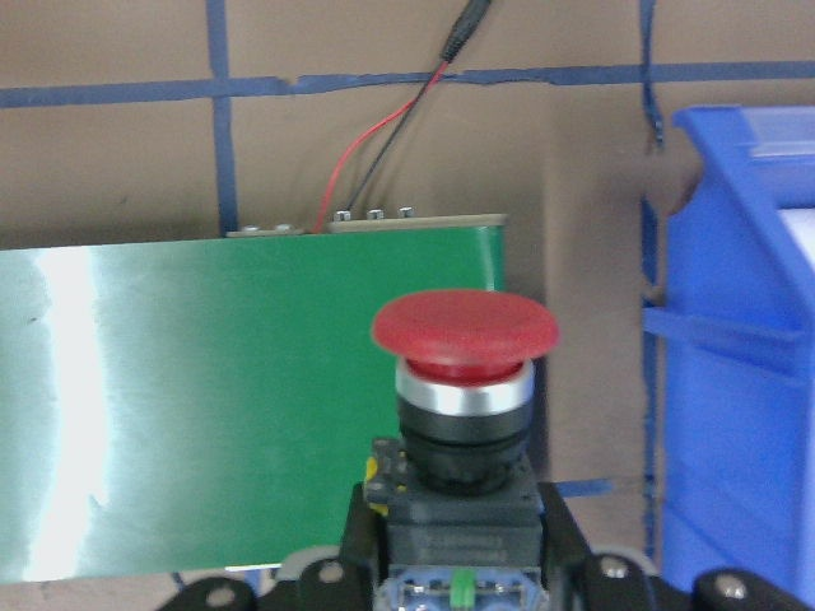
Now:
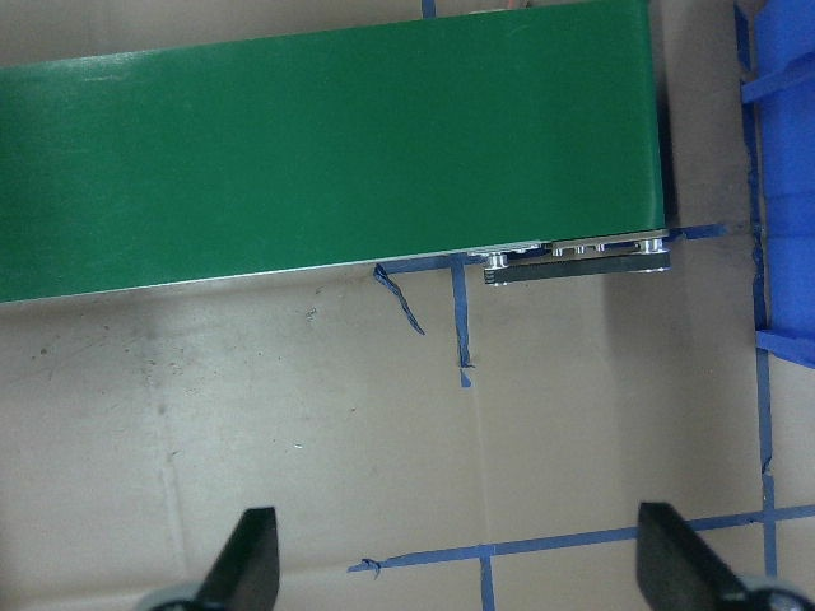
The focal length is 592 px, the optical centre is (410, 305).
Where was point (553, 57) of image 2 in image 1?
[359, 303]
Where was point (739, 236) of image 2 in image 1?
[627, 495]
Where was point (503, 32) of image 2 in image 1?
[288, 264]
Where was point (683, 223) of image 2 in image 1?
[556, 477]
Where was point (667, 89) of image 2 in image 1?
[545, 306]
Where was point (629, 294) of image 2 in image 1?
hidden
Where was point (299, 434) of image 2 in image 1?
out of view
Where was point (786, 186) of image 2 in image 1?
[686, 454]
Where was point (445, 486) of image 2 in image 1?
out of view
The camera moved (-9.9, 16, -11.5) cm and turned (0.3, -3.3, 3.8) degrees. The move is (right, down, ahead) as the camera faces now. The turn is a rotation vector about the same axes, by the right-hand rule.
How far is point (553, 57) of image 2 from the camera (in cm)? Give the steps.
Match in image 1: (359, 303)
Lens distortion: small
Corrected for the turn = (359, 303) rotated by (-0.3, 3.3, -3.8) degrees = (393, 308)
Parallax in y = 308 - 57 = 251 px
Pixels from centre = 308 - 305 = 3 px
Depth = (focal length · move down - pixels from centre · move ahead) / parallax = (592 · 16 - 3 · (-11.5)) / 251 = (9472 - (-34.5)) / 251 = 9506.5 / 251 = 37.9 cm
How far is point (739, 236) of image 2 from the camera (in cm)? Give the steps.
Match in image 1: (627, 495)
Lens distortion: small
Corrected for the turn = (627, 495) rotated by (-0.3, 3.3, -3.8) degrees = (680, 487)
Parallax in y = 487 - 236 = 251 px
Pixels from centre = 487 - 305 = 182 px
Depth = (focal length · move down - pixels from centre · move ahead) / parallax = (592 · 16 - 182 · (-11.5)) / 251 = (9472 - (-2093)) / 251 = 11565 / 251 = 46.1 cm
